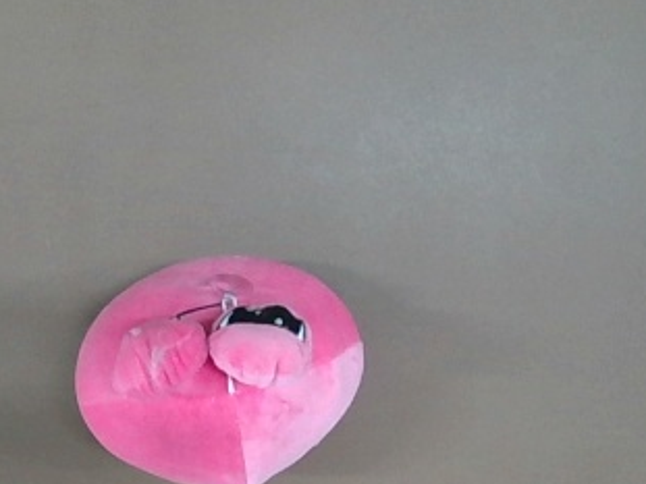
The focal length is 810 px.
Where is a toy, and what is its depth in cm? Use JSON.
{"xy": [221, 366], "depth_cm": 44.0}
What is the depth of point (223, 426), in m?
0.47
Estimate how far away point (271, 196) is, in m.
0.59
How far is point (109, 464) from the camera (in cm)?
62.2
